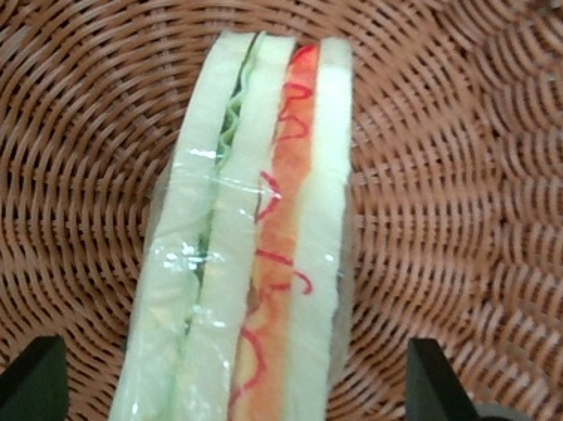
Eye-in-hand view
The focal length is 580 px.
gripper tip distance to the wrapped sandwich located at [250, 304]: 0.028 metres
